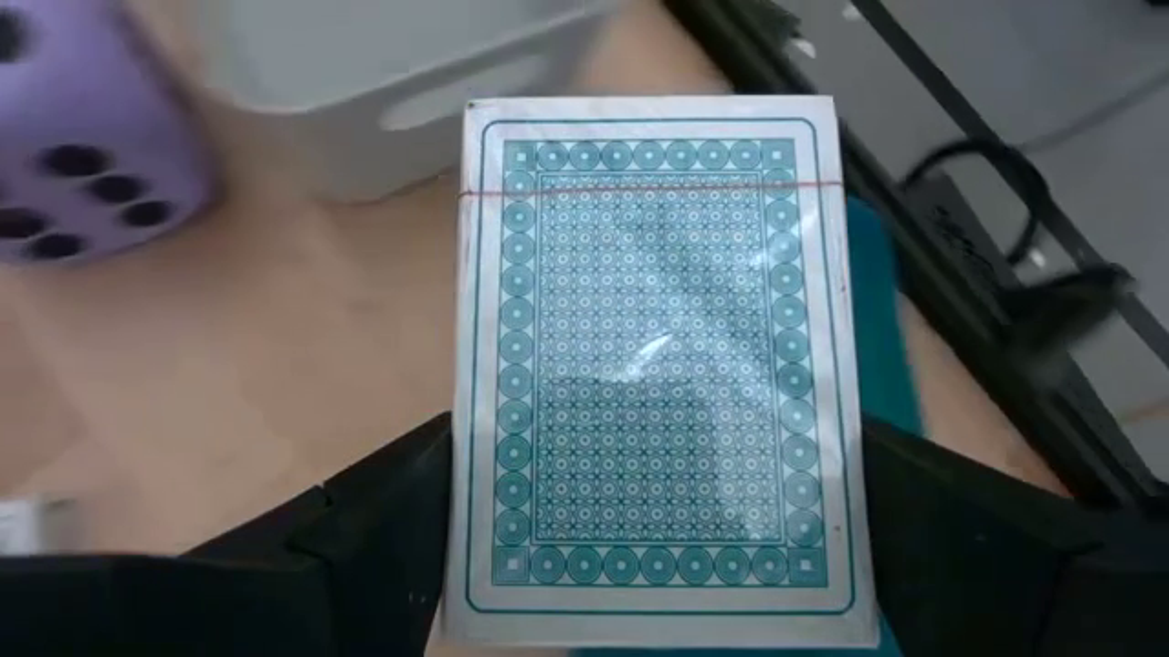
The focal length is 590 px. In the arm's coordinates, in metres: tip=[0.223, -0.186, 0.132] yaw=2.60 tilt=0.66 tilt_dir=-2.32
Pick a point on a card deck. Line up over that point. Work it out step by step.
Card deck: pixel (649, 356)
Where the gripper would land: (644, 431)
Offset right in the picture ≈ -0.003 m
Offset up in the picture ≈ 0.010 m
Picture right, in the arm's axes = (cos(yaw), sin(yaw)) = (cos(2.60), sin(2.60)) = (-0.857, 0.516)
Picture up, in the arm's axes = (-sin(yaw), cos(yaw)) = (-0.516, -0.857)
Move = offset right × picture right + offset up × picture up = -0.003 × (-0.857, 0.516) + 0.010 × (-0.516, -0.857) = (-0.003, -0.010) m
Goal = tip + move = (0.223, -0.186) + (-0.003, -0.010) = (0.220, -0.196) m
Distance to move = √((-0.003)² + (-0.010)²) = 0.010 m
Already lined up (within 0.02 m)? 0.010 < 0.02, so yes
